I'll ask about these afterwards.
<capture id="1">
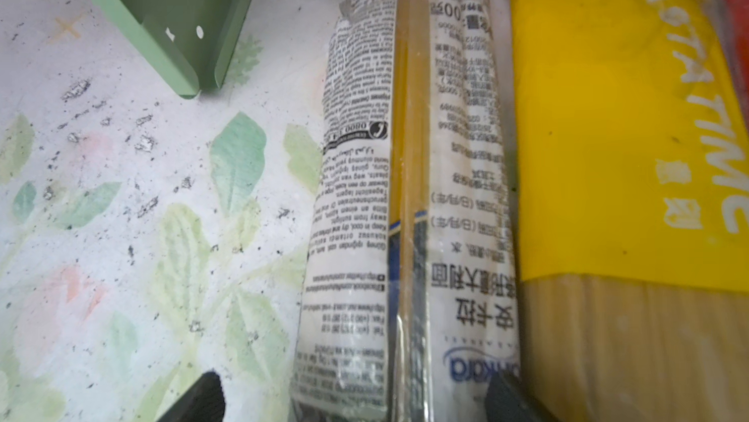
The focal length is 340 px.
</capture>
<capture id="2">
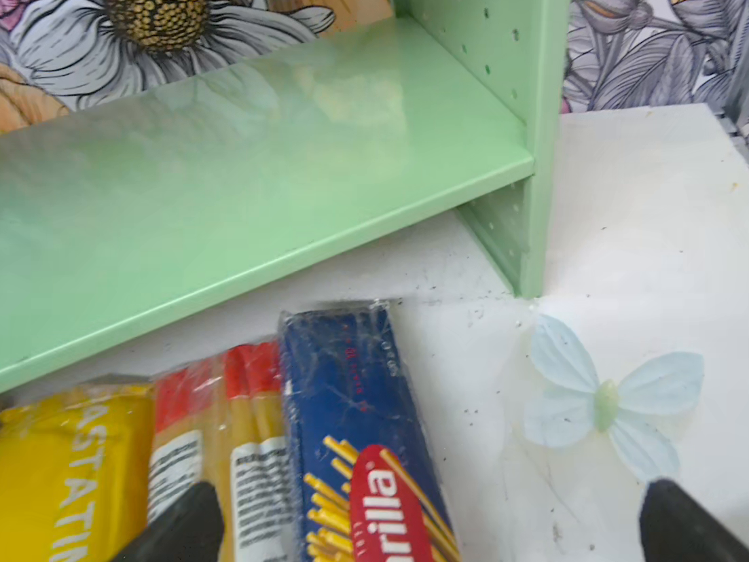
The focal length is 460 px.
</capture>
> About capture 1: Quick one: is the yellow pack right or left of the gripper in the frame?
Right.
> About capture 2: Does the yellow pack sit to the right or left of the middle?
Left.
